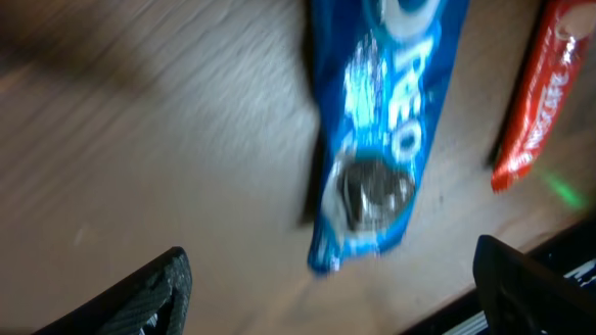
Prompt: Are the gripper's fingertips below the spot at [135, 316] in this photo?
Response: no

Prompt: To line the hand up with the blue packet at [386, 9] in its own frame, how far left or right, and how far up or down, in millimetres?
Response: 18 mm right, then 68 mm up

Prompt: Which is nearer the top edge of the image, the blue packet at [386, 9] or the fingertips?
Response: the blue packet at [386, 9]

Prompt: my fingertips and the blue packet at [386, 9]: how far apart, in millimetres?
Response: 76 mm

